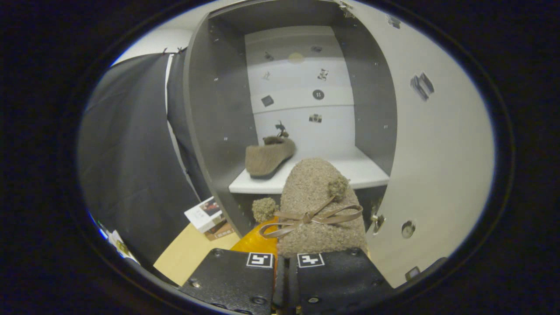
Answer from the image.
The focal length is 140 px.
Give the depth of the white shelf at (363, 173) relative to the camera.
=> 30.2 centimetres
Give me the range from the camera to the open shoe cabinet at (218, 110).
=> 31.4 centimetres
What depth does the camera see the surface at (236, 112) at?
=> 39.6 centimetres
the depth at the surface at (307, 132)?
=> 49.8 centimetres
